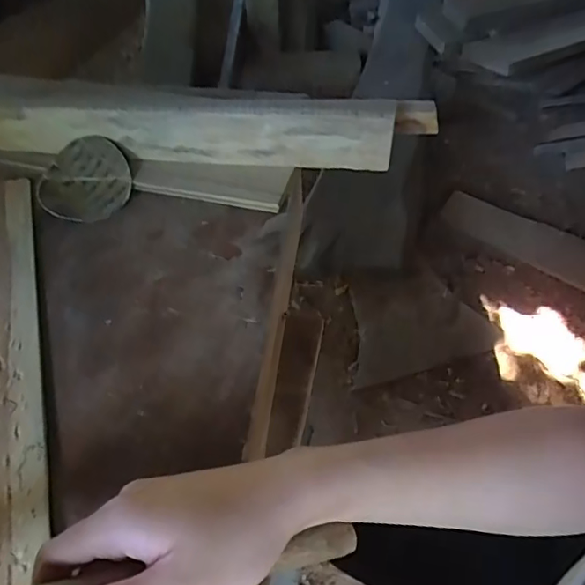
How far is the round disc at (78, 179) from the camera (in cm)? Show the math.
Edge pixels: (37, 182), (132, 182)
Physical size ≈ 9.4 cm
Apparent size = 132 - 37 = 95 px
Focal length ≈ 510 px
Distance from the camera = focal length × physical size / apparent size = 510 × 9.4 / 95 = 50.5 cm
